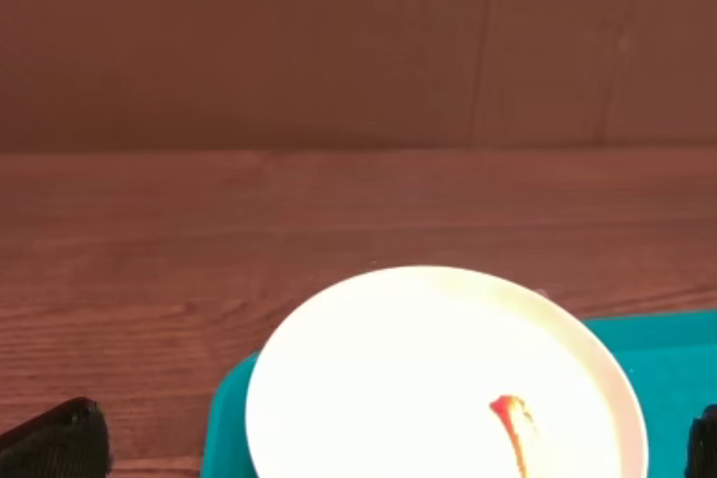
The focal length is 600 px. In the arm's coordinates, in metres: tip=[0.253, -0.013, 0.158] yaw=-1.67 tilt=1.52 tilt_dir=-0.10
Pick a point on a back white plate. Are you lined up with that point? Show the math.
Back white plate: at (443, 412)
Going straight down, the gripper lands: below the image
Error right in the image ~ 0.030 m
Error up in the image ~ 0.152 m
Image right, in the arm's axes = (cos(yaw), sin(yaw)) = (cos(-1.67), sin(-1.67)) = (-0.099, -0.995)
Image up, in the arm's axes = (-sin(yaw), cos(yaw)) = (0.995, -0.099)
Move = error right * image right + error up * image up = 0.030 * (-0.099, -0.995) + 0.152 * (0.995, -0.099) = (0.148, -0.045) m
Goal = tip + move = (0.253, -0.013) + (0.148, -0.045) = (0.401, -0.058) m
Length of the move = sqrt(0.148**2 + (-0.045)**2) = 0.155 m
Lined up (within 0.02 m)? 0.155 >= 0.02, so no
